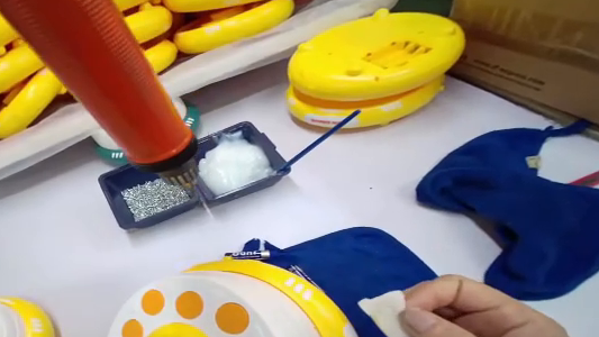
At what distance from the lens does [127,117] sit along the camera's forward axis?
0.513 feet

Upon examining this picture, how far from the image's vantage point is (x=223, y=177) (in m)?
0.44

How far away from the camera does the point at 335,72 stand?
0.46 metres

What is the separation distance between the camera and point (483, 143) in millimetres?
455

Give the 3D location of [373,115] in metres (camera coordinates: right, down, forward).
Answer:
(0.081, -0.080, 0.496)

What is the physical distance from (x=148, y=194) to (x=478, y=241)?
370 mm

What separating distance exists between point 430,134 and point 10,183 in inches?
26.99

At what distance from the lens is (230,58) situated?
1.702 feet

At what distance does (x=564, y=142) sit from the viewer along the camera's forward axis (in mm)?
465

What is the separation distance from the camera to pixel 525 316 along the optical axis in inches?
7.54

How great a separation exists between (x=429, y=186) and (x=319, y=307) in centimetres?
22.5

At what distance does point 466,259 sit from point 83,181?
0.54 metres

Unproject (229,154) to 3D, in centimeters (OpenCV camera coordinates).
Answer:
(-8.8, -2.5, 46.0)

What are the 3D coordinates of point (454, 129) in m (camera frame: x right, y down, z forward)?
(0.170, -0.053, 0.504)

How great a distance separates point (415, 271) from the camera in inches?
13.65

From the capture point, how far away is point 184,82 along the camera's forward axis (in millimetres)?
510
